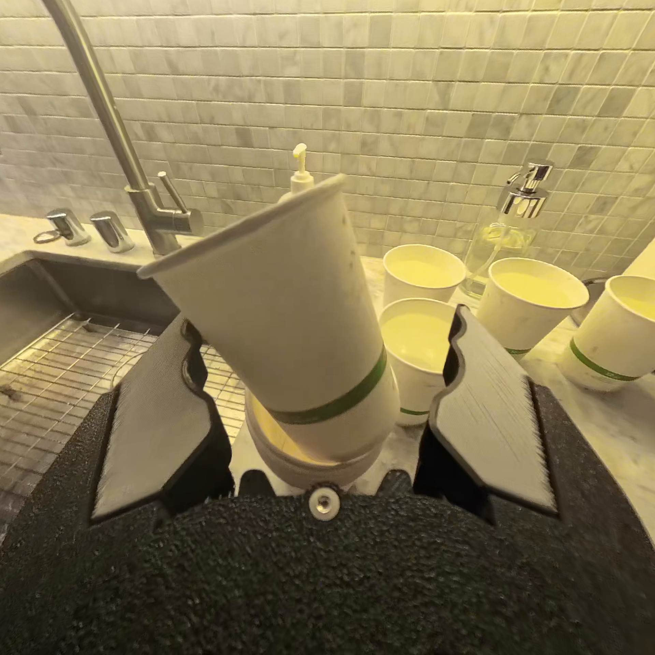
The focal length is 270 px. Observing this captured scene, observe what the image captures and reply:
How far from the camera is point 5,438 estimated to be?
1.456 ft

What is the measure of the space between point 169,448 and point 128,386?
0.03 metres

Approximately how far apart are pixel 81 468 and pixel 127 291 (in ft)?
2.04

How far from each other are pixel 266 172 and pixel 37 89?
0.39 meters

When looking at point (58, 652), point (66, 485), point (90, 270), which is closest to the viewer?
point (58, 652)

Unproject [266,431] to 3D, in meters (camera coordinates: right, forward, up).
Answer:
(-0.030, 0.135, -0.051)

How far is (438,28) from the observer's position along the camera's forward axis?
1.013ft

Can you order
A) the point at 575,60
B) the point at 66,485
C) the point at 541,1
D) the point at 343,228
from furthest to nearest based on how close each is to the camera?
the point at 575,60 → the point at 541,1 → the point at 343,228 → the point at 66,485

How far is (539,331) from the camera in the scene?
0.28 m

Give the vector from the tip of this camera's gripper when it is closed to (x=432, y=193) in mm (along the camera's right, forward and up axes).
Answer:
(162, 272, 193)

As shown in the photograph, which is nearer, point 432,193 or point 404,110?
point 404,110

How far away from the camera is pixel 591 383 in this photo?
0.31m

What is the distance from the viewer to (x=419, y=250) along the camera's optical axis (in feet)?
1.10

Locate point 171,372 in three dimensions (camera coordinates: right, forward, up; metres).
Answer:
(-0.049, 0.087, -0.014)

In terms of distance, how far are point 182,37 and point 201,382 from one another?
50.1 cm

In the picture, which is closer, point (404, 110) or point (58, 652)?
point (58, 652)

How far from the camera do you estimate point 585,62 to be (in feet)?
0.99

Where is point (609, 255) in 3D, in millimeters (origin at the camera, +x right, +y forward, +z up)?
(440, 429, 113)

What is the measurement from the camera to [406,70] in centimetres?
33.8

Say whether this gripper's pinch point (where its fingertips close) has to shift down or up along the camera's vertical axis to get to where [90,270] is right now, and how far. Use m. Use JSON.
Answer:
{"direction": "up", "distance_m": 0.098}

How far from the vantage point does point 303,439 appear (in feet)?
0.39

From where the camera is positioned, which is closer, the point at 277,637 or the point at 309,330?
the point at 277,637

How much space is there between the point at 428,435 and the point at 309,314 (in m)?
0.05

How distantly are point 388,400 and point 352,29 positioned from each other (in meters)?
0.43

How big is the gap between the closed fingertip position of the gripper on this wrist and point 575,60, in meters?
0.42

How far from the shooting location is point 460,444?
6.7 centimetres

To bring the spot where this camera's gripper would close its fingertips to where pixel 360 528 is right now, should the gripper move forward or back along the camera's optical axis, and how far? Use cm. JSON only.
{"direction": "back", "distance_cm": 10.4}
